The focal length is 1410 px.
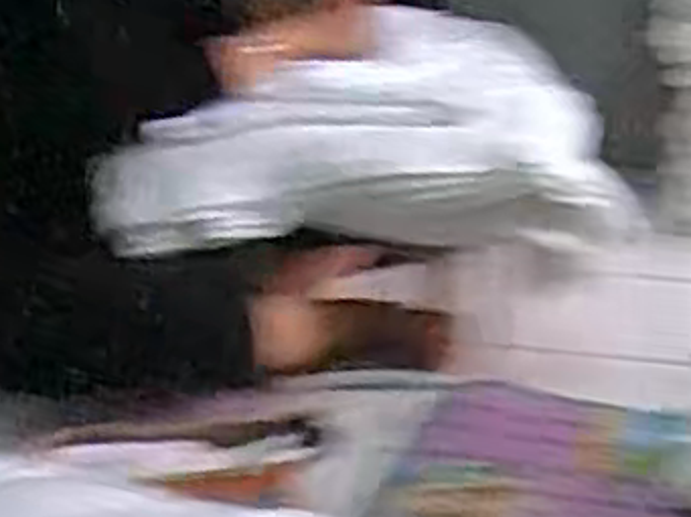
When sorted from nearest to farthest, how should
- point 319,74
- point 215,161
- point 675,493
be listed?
point 675,493, point 215,161, point 319,74

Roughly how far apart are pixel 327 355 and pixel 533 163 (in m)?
0.317

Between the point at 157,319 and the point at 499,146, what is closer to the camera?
the point at 157,319

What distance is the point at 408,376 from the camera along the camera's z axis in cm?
158.7

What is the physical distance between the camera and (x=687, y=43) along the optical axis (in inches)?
84.09

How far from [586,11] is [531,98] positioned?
1.656 feet

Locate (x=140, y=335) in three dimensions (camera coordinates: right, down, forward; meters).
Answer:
(-0.211, 0.080, 1.477)

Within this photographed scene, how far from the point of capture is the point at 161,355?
148.3 centimetres

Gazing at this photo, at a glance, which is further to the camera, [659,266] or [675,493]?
[659,266]

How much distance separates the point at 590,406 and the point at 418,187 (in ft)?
1.103

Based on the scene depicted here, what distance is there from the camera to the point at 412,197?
155.3 cm

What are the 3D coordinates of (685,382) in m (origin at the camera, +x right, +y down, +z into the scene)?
(0.404, 0.147, 1.643)

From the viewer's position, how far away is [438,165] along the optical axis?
158.4 centimetres

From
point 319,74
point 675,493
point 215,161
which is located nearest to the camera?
point 675,493

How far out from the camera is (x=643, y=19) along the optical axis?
84.20 inches

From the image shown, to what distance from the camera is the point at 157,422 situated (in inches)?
54.27

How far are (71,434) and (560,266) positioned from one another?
597 millimetres

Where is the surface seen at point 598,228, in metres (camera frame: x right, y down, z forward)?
(0.293, -0.035, 1.613)

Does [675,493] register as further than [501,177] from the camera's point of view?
No

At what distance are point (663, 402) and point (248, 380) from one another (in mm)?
496

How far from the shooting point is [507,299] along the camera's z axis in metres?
1.593

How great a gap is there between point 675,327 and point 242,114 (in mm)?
562

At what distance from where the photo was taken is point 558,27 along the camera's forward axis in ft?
7.267
